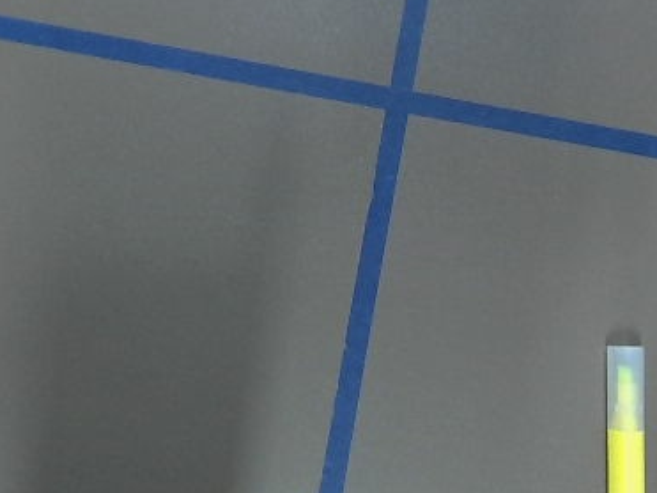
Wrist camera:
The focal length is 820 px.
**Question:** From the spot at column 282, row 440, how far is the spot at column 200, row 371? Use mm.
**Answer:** About 46 millimetres

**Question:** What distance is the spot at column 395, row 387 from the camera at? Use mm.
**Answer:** About 352 millimetres

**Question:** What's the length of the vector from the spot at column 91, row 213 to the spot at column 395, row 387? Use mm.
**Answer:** About 150 millimetres

